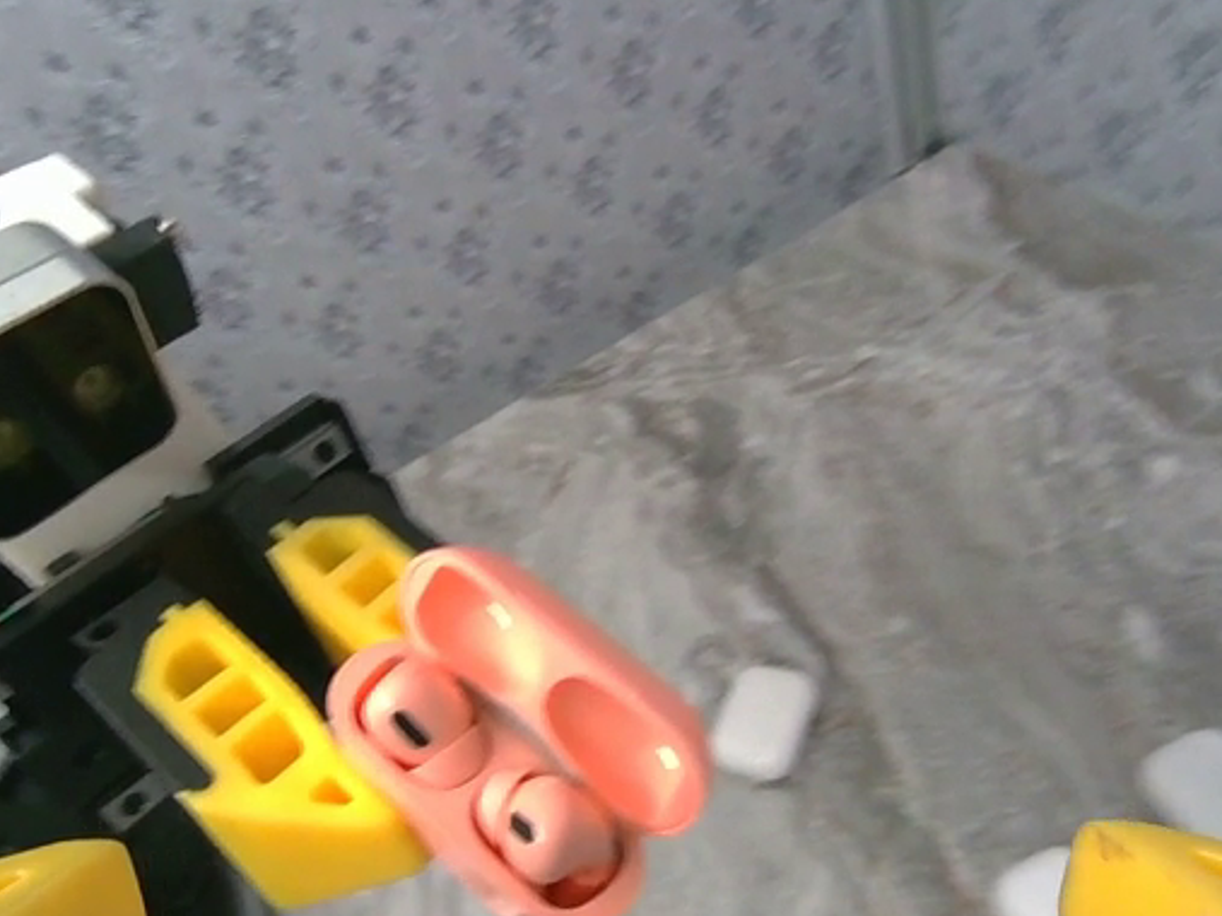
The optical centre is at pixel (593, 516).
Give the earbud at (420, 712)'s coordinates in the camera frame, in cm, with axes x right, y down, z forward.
[-2.7, 3.0, 14.6]
